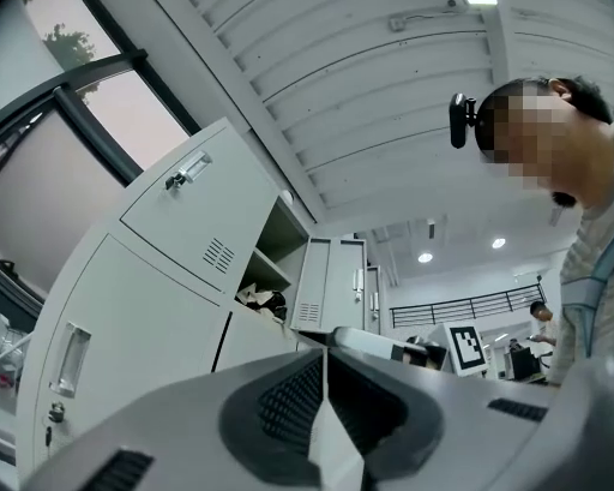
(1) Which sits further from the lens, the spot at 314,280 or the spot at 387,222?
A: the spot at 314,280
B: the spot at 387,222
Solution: B
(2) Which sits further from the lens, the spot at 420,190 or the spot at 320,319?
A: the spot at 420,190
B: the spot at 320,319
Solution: A
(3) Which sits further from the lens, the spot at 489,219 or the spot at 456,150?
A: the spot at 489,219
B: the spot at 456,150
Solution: A
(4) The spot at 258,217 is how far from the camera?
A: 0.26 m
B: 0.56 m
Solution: B
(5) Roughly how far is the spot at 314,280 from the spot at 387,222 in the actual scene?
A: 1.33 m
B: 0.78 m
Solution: A
